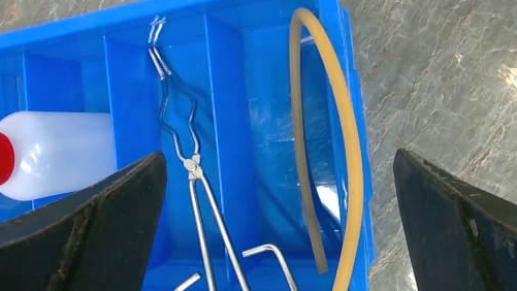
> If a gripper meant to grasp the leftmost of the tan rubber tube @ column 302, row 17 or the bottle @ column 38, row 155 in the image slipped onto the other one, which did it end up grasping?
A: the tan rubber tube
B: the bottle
A
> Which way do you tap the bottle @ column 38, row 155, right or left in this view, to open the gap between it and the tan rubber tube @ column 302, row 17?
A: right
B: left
B
